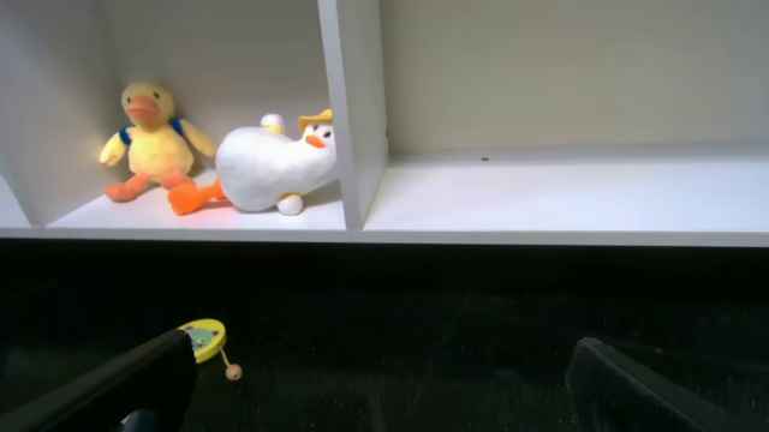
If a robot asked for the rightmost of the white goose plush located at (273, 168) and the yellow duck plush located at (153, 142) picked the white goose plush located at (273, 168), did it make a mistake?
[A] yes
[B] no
B
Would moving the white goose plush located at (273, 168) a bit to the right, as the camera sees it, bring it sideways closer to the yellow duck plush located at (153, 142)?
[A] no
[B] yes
A
